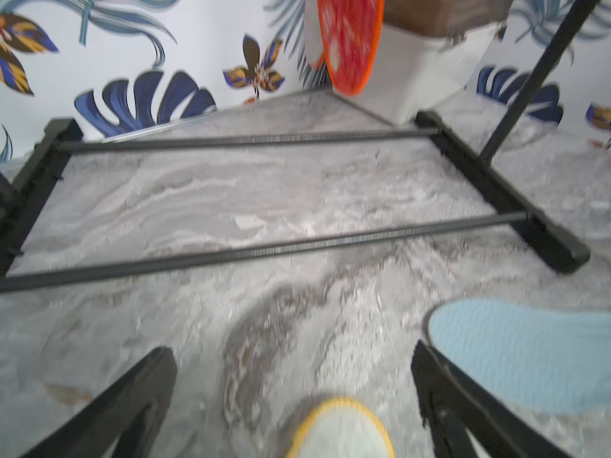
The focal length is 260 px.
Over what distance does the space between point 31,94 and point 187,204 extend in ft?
0.803

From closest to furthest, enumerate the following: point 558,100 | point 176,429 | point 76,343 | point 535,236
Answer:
point 176,429 < point 76,343 < point 535,236 < point 558,100

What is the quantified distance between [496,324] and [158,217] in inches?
13.85

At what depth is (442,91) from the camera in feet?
1.633

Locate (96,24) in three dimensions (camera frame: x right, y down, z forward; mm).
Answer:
(-258, -236, 294)

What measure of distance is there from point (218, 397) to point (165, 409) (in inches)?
4.25

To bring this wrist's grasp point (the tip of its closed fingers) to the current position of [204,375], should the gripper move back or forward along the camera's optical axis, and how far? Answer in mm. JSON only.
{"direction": "forward", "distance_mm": 96}

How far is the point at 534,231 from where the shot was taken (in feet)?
1.030

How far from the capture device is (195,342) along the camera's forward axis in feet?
0.674

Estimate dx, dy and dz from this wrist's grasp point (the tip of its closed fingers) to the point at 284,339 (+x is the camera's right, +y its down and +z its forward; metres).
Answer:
(-0.014, 0.039, 0.119)

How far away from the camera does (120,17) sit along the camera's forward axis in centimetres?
30.0

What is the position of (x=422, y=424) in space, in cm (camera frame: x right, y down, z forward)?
(8.3, 13.1, 19.3)

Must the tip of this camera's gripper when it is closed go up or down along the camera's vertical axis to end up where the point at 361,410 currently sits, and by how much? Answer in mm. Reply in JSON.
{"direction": "down", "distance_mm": 75}

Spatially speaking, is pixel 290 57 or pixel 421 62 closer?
pixel 421 62

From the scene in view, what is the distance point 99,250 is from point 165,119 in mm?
252

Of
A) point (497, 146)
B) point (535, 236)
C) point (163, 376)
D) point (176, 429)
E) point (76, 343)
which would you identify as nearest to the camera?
point (163, 376)

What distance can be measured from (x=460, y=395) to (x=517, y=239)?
33.3cm

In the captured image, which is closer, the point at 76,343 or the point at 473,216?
the point at 76,343

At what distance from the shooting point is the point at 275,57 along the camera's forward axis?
0.443m

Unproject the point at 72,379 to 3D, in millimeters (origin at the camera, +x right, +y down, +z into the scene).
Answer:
(-166, 100, 180)

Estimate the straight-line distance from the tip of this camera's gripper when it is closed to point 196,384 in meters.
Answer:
0.133

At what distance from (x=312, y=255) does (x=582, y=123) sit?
2.279 ft

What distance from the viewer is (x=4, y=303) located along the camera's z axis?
0.203 m

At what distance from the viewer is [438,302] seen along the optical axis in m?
0.256

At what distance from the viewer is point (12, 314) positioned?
0.652ft

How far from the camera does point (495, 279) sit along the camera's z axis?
282 mm
